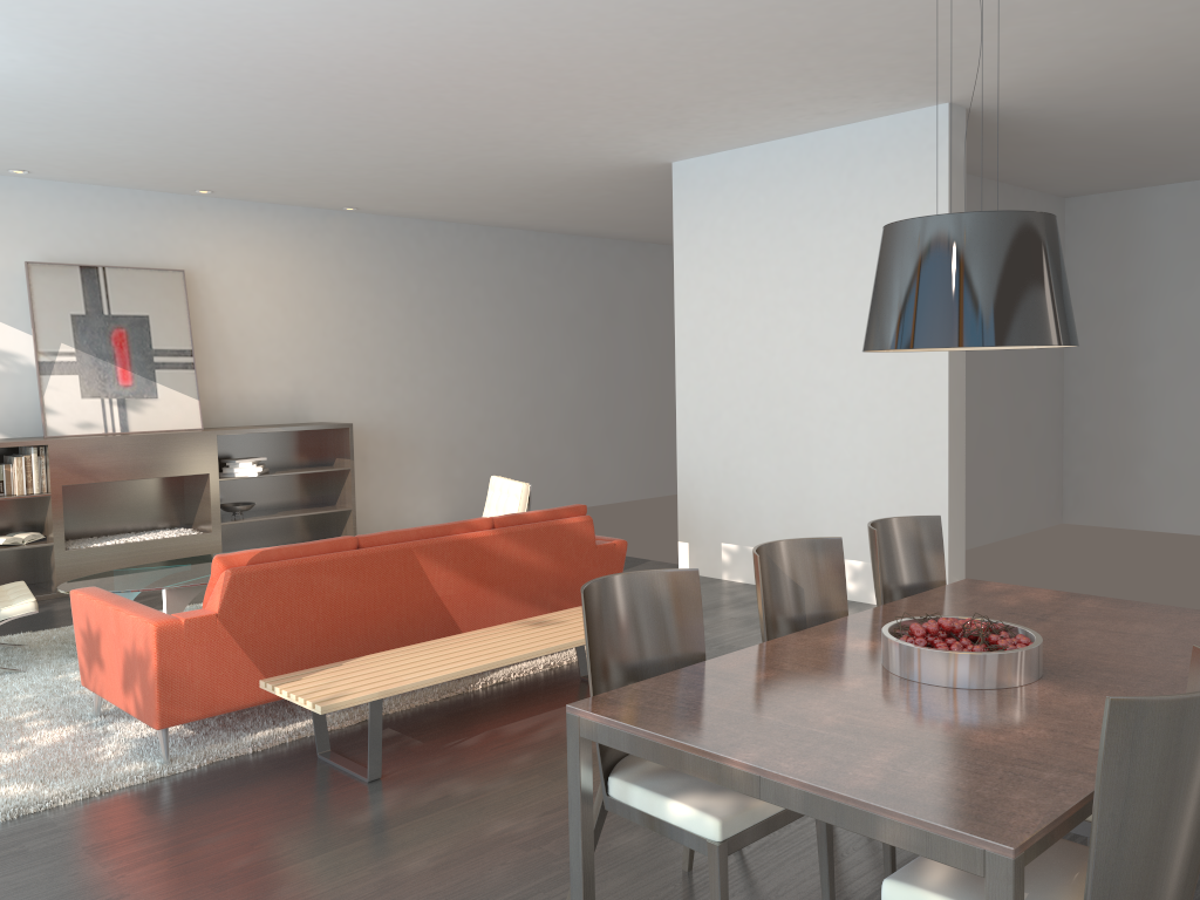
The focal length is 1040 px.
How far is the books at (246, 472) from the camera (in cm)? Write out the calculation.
Edge pixels: (220, 472), (266, 471)
True size ≈ 39.1 cm
Size in the image = √((266 − 220)² + (472 − 471)²) = 46 px
Depth = focal length × true size ÷ size in the image = 1040 × 39.1 ÷ 46 = 884.0 cm
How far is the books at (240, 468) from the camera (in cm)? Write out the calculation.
Edge pixels: (222, 470), (264, 469)
True size ≈ 35.1 cm
Size in the image = √((264 − 222)² + (470 − 469)²) = 42 px
Depth = focal length × true size ÷ size in the image = 1040 × 35.1 ÷ 42 = 869.1 cm
